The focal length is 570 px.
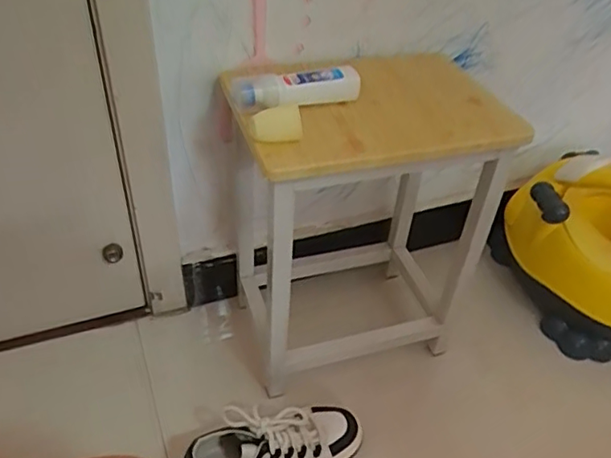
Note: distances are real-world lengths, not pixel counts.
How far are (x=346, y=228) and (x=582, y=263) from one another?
40.1 centimetres

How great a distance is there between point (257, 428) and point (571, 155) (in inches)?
29.46

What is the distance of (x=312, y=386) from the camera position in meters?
0.93

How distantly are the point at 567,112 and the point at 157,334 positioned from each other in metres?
0.85

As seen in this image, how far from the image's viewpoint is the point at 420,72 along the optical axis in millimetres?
779

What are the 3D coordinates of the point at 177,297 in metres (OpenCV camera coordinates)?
(-0.223, 0.120, 0.991)

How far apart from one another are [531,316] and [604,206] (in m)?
0.23

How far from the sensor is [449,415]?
0.98 meters

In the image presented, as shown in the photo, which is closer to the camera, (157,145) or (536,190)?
(157,145)

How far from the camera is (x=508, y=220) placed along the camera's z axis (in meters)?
1.05

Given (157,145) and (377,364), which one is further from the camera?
(377,364)

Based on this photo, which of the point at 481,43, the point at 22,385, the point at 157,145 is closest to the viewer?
the point at 157,145

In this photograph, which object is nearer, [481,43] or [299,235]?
[481,43]

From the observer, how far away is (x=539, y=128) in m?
1.05

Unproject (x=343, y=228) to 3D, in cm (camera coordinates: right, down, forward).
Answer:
(7.0, -0.1, 103.9)

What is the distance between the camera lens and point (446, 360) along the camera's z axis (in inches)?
37.84

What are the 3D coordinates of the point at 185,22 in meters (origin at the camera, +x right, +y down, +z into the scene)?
(-0.141, -0.241, 0.667)

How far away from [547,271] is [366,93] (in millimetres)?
514

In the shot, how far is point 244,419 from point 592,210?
2.200ft

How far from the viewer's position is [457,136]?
64.5 cm

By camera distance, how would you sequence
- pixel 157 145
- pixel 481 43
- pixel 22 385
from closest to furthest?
pixel 157 145, pixel 481 43, pixel 22 385

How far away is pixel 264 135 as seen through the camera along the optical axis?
1.995ft

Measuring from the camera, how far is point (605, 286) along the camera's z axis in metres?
0.94
